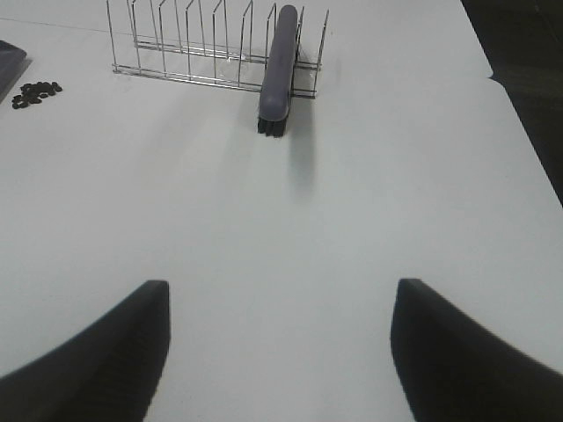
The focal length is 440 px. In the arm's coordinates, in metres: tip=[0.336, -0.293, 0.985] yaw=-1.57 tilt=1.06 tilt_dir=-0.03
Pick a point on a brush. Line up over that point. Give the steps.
Brush: pixel (279, 67)
Where the gripper would land: below the picture
Offset right in the picture ~ 0.013 m
Offset up in the picture ~ 0.358 m
Picture right, in the arm's axes = (cos(yaw), sin(yaw)) = (cos(-1.57), sin(-1.57)) = (0.001, -1.000)
Picture up, in the arm's axes = (-sin(yaw), cos(yaw)) = (1.000, 0.001)
Move = offset right * picture right + offset up * picture up = 0.013 * (0.001, -1.000) + 0.358 * (1.000, 0.001) = (0.358, -0.013) m
Target = tip + move = (0.336, -0.293) + (0.358, -0.013) = (0.694, -0.306) m
Distance to move = sqrt(0.358**2 + (-0.013)**2) = 0.358 m
Lined up before the move (within 0.02 m)? 0.358 >= 0.02, so no
